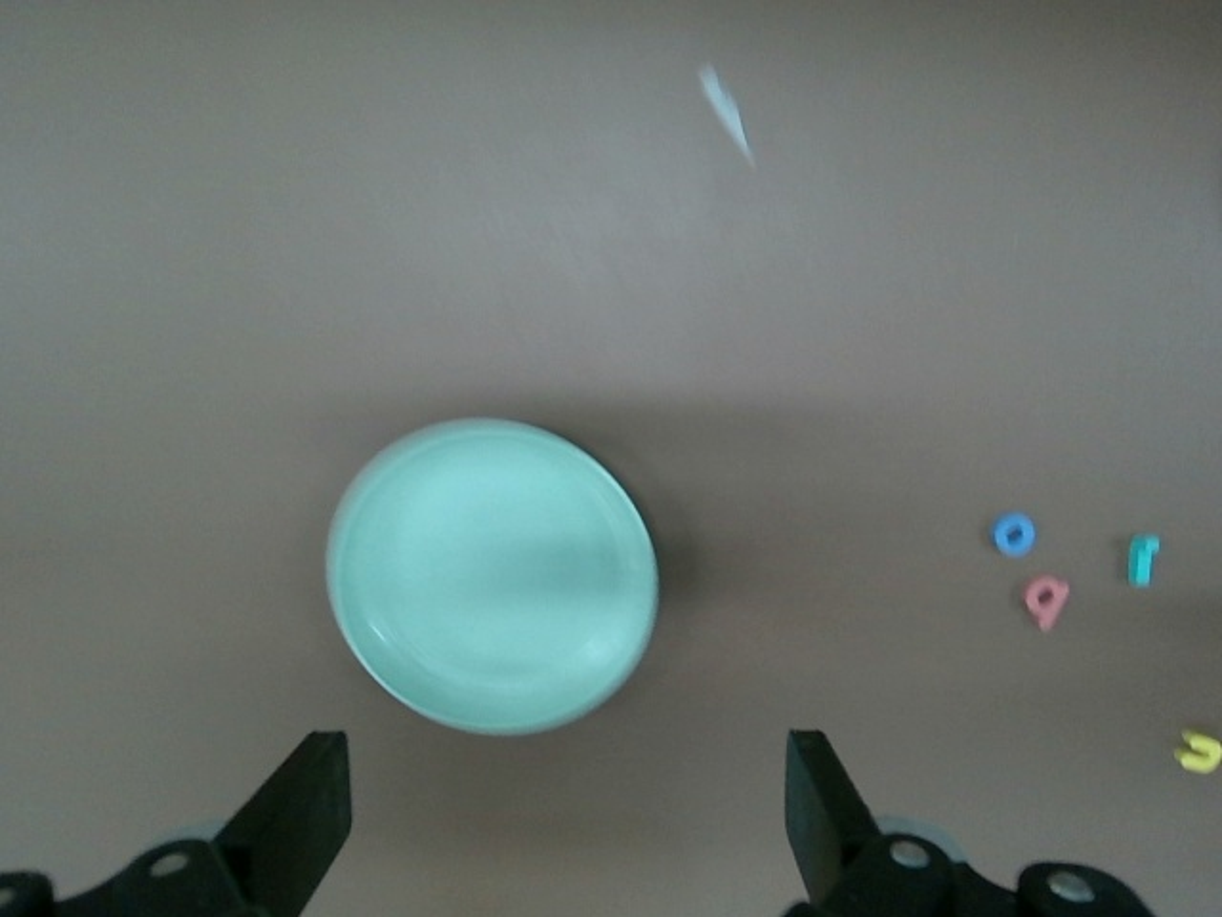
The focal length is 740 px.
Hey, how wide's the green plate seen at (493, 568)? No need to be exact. 200 mm
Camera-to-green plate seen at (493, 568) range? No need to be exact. 470 mm
